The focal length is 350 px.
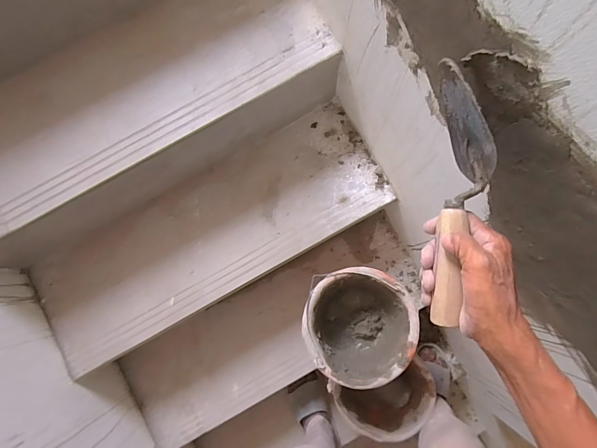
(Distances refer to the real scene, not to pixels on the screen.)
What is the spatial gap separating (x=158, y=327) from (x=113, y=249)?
20.1cm

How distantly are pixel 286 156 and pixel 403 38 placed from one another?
404 millimetres

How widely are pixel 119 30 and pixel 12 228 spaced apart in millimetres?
423

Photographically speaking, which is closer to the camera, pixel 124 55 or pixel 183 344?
pixel 124 55

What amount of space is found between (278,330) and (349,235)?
0.324 meters

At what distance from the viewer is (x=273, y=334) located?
93.3 centimetres

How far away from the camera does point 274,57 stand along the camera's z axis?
664 mm

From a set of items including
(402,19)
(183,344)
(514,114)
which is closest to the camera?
(514,114)

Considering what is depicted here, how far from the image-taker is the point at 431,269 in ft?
1.227

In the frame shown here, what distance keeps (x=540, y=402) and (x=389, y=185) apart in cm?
55.2

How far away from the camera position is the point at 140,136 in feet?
2.138

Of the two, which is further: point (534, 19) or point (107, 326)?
point (107, 326)

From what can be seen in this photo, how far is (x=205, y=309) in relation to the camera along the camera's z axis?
3.092 ft

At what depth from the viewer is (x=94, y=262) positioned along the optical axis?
2.527ft

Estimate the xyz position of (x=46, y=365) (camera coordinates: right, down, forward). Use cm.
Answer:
(-52.7, 29.5, 72.2)

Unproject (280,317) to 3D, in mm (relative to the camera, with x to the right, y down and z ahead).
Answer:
(-50, 253, 938)

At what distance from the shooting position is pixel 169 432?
89.1 centimetres

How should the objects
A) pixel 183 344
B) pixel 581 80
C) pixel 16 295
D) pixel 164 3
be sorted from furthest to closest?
pixel 183 344, pixel 16 295, pixel 164 3, pixel 581 80

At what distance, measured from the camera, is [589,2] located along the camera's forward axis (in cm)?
23.5

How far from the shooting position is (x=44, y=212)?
2.105 feet

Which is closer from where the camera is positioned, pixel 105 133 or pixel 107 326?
pixel 105 133

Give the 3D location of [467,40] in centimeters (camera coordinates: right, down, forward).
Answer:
(17.3, -18.8, 35.4)

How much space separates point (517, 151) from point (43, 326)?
940mm
